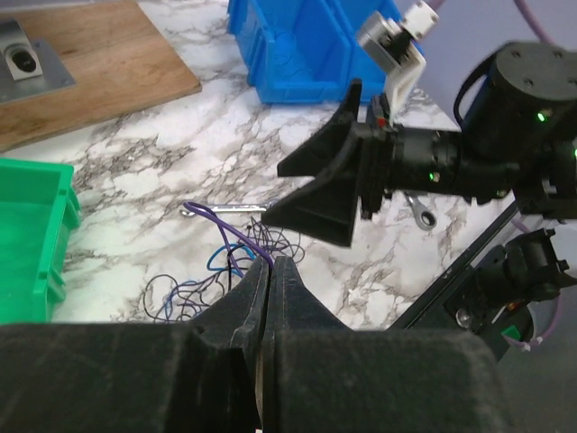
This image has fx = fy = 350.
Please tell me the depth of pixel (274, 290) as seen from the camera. 10.2cm
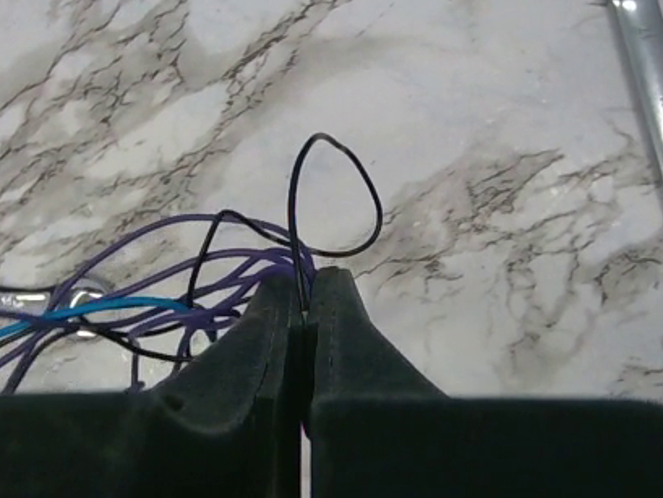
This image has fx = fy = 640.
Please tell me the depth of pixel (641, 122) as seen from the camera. 24.2cm
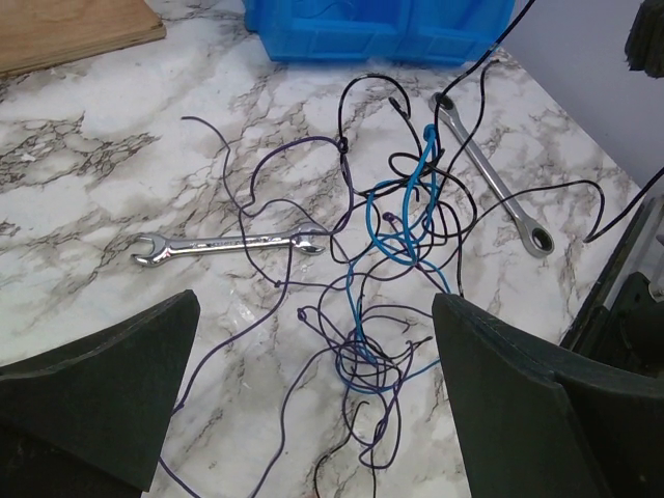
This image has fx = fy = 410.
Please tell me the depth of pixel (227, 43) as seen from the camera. 41.1cm
